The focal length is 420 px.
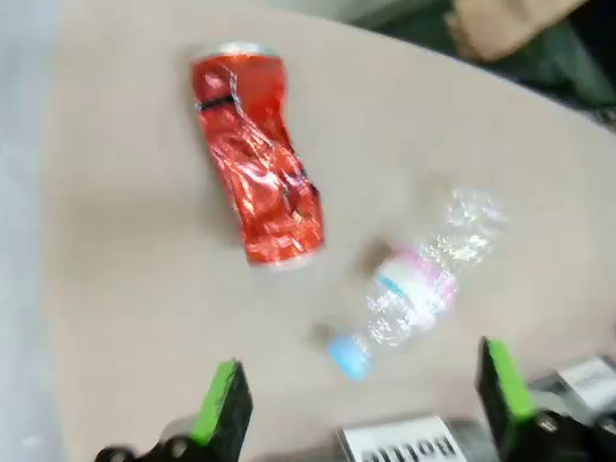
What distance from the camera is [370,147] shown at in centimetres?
30.1

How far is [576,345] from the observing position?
0.487 m

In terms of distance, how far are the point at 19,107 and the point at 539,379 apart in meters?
1.148

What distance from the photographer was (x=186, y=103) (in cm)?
24.6

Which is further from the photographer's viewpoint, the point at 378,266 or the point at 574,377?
the point at 574,377

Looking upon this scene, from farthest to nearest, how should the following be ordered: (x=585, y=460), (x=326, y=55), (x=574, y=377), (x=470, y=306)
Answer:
(x=574, y=377), (x=470, y=306), (x=326, y=55), (x=585, y=460)

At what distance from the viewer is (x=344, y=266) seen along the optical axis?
1.022ft

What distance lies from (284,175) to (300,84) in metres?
0.078

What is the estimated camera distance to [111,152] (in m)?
0.234

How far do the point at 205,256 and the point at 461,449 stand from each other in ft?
1.011

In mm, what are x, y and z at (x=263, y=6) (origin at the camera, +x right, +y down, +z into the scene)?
(-28, -148, 251)

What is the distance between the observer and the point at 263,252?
0.241m

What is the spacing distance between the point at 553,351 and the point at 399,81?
1.287 feet

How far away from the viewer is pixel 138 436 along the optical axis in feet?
0.906

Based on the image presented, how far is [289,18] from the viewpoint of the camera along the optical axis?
259 millimetres

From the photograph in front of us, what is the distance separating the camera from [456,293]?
1.194ft

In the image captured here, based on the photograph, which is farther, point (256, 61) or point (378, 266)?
point (378, 266)

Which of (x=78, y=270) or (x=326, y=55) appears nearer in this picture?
(x=78, y=270)

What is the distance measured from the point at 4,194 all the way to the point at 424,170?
37.48 inches

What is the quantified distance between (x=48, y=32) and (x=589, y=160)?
3.612 feet

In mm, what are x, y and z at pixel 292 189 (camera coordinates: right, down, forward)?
(-9, -23, 235)

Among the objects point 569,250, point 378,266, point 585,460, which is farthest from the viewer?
point 569,250

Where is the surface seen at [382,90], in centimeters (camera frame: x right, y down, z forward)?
(5.5, -10.3, 29.6)
